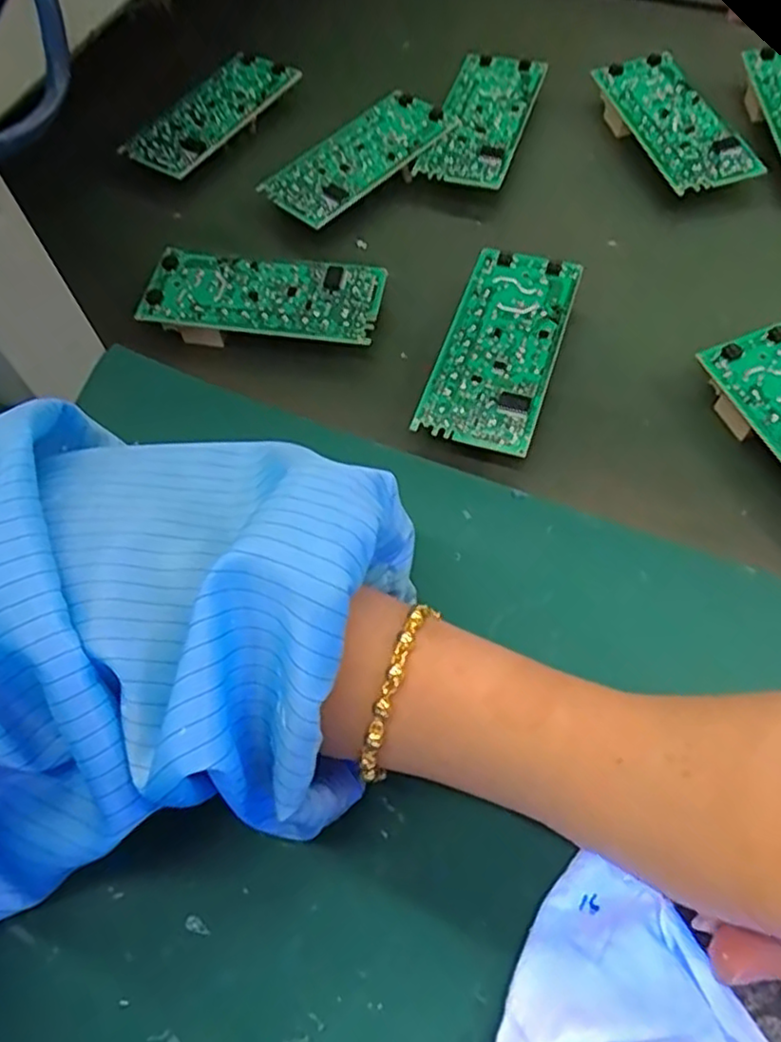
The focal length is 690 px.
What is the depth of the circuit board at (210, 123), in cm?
39.3
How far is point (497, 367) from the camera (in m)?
0.295
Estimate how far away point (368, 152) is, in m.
0.364
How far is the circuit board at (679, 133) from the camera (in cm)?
37.6
